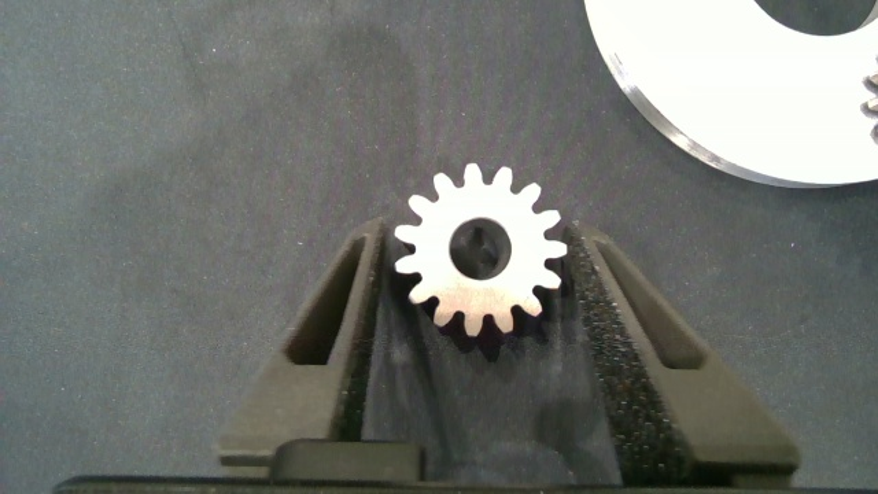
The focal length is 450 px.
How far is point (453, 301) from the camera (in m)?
0.10
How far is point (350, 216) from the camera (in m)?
0.13
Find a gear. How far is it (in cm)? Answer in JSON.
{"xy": [480, 205], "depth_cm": 10.8}
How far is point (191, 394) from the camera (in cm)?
12.9
